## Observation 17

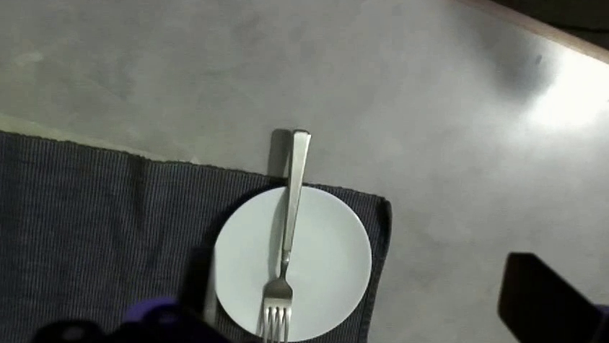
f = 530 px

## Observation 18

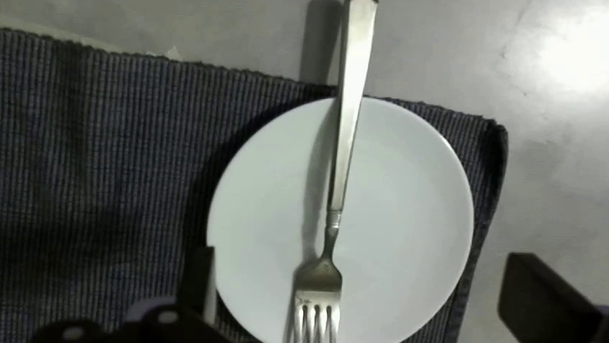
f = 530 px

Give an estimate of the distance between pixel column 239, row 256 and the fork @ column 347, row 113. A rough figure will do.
9 centimeters

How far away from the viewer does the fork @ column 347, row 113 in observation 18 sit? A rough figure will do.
26 centimeters

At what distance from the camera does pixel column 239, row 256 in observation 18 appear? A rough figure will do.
28 centimeters

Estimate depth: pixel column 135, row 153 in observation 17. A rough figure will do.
44 centimeters

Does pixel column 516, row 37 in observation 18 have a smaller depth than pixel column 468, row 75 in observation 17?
yes

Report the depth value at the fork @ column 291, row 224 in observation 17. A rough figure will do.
45 centimeters

